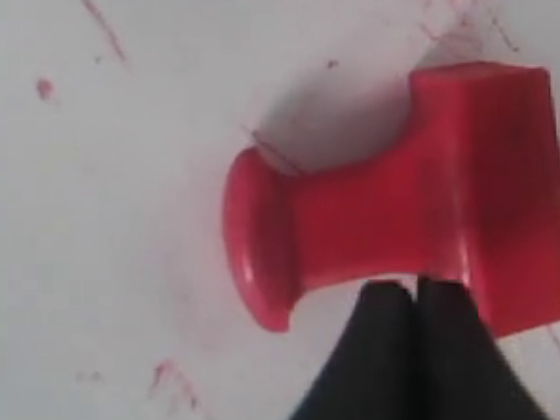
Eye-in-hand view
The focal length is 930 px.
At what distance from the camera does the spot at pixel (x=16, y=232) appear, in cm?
14.1
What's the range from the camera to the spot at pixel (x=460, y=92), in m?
0.143
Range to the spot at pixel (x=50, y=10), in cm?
13.7
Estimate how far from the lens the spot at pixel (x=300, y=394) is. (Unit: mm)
162
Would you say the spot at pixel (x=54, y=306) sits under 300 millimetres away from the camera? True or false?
true
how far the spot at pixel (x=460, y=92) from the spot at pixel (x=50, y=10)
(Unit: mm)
62
